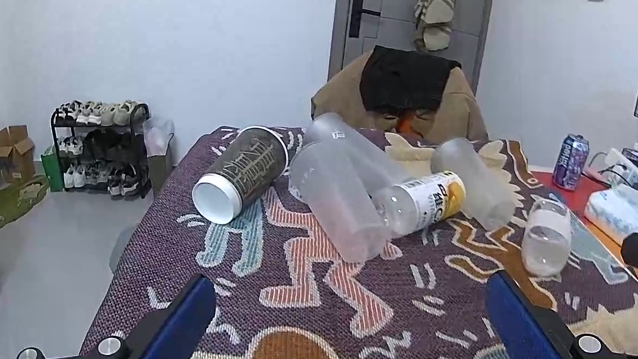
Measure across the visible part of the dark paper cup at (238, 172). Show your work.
Real size ≈ 7.2 cm
Endpoints: (220, 155), (261, 195)
Size in the image = √((261 − 220)² + (195 − 155)²) = 57 px
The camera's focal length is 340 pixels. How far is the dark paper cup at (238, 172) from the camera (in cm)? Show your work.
Depth = focal length × real size / size in the image = 340 × 7.2 / 57 = 42.9 cm
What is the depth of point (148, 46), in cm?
151.5
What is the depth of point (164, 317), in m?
0.079
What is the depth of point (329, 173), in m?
0.404
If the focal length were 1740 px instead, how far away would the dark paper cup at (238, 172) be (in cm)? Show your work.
Depth = focal length × real size / size in the image = 1740 × 7.2 / 57 = 219.8 cm
